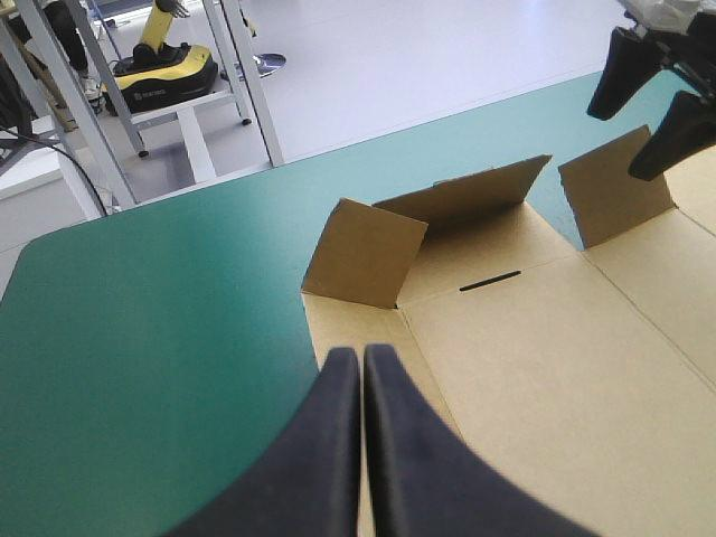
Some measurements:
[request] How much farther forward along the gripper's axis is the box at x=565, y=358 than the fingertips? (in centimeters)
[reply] 26.5
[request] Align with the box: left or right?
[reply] right
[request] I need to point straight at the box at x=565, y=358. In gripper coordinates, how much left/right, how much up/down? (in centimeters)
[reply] 16.3 to the right / 16.4 down
